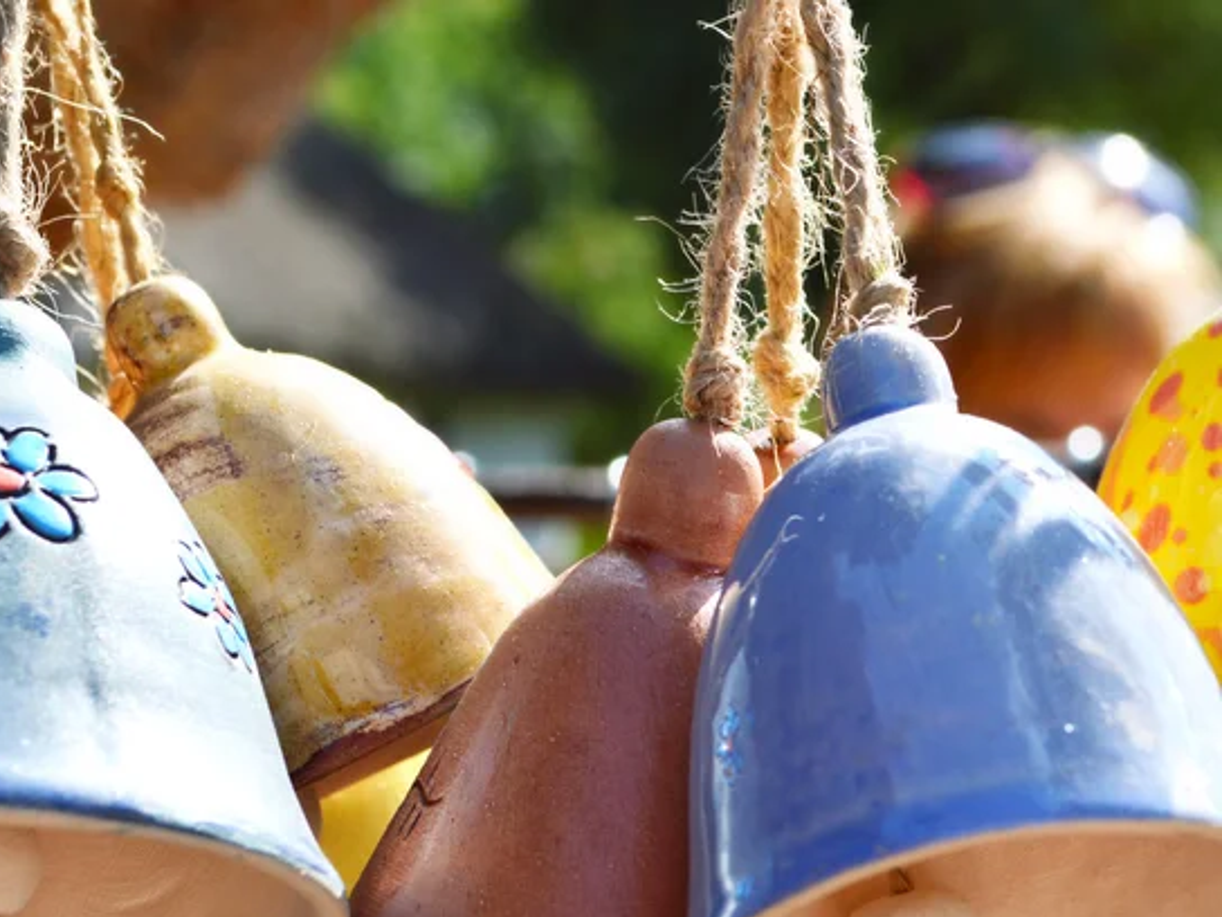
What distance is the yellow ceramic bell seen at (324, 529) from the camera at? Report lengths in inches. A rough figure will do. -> 19 inches.
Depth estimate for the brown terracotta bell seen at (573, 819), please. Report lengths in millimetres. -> 451 millimetres.
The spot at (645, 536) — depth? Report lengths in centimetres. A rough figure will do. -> 47 centimetres.
